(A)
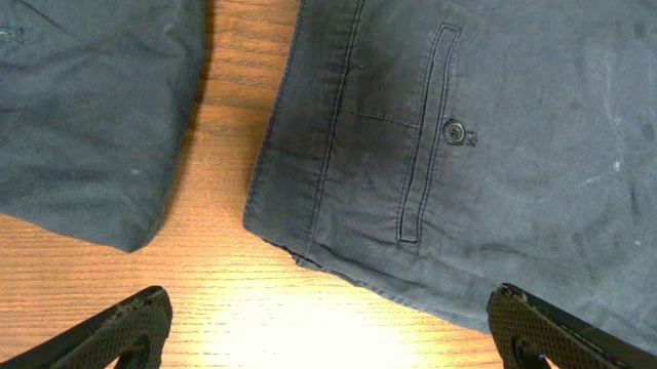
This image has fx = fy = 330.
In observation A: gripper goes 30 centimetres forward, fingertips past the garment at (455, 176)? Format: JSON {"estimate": true}
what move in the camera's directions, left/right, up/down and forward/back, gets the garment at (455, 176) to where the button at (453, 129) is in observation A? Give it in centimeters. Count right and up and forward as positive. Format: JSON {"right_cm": 0.0, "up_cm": 2.9, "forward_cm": 0.3}
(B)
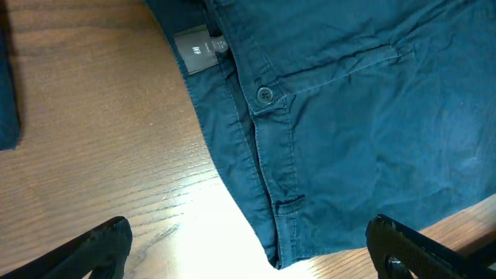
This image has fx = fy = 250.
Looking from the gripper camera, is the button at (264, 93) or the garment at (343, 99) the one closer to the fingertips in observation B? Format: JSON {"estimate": "button"}
